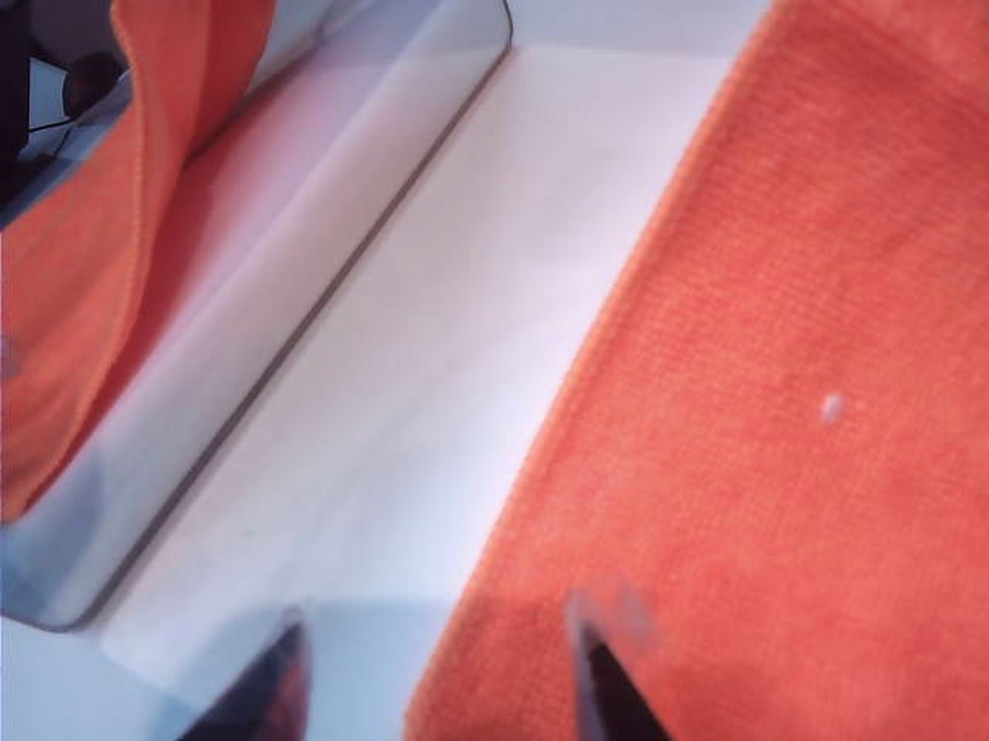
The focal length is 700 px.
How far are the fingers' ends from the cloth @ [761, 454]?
7.7 cm
